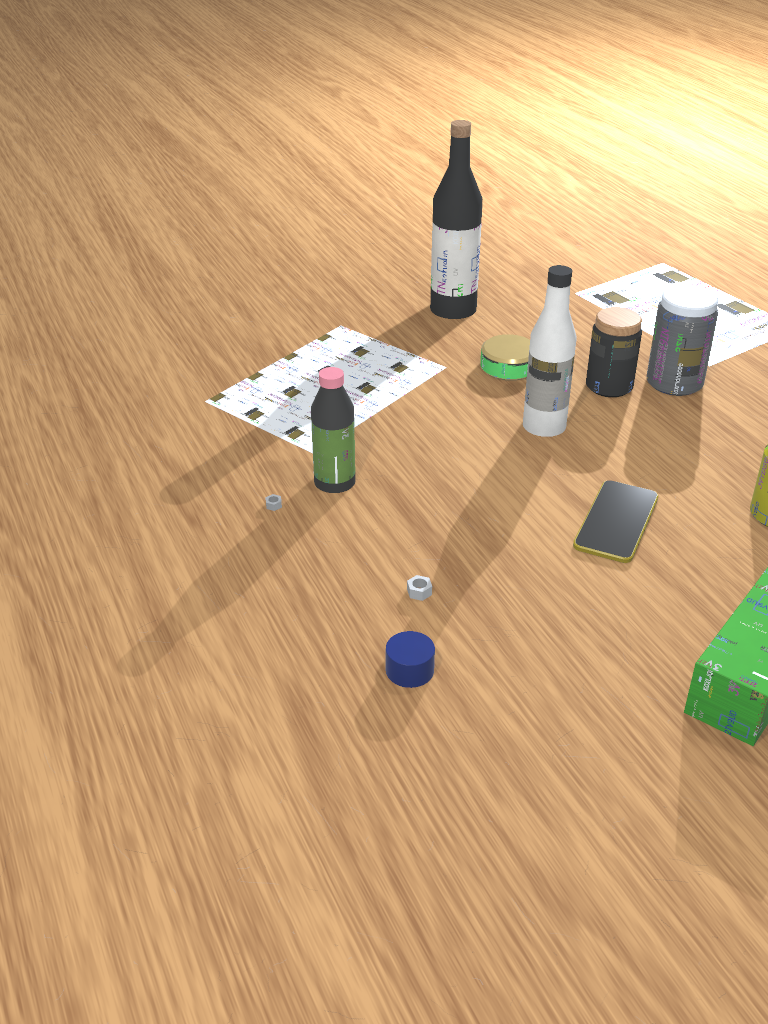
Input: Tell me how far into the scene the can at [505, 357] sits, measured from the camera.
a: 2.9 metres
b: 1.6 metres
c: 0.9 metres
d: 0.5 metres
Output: b: 1.6 metres
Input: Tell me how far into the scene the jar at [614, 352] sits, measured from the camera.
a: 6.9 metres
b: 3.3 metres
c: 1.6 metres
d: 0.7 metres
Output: c: 1.6 metres
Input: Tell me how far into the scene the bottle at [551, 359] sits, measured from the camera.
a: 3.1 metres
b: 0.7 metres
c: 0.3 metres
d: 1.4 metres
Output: d: 1.4 metres
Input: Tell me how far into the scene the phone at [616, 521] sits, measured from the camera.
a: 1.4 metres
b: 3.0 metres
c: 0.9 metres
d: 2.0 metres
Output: a: 1.4 metres
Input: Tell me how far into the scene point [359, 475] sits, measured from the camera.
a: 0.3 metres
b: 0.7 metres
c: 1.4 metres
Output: c: 1.4 metres
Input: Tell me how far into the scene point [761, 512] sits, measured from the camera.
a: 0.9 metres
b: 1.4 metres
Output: b: 1.4 metres
